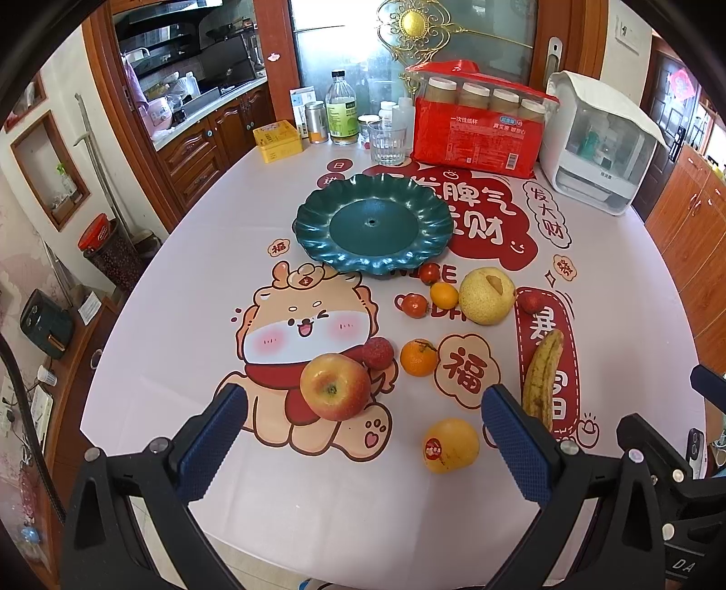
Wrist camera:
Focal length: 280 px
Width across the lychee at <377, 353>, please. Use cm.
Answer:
It measures about 3.4cm.
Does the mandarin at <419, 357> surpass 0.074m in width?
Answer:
no
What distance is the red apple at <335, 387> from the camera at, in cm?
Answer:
Estimated at 24.4cm.
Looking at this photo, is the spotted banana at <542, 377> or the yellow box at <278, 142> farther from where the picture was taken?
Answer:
The yellow box lies farther out.
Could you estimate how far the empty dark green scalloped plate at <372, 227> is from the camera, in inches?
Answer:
About 16.4in.
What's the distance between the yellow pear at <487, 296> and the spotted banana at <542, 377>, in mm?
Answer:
~110mm
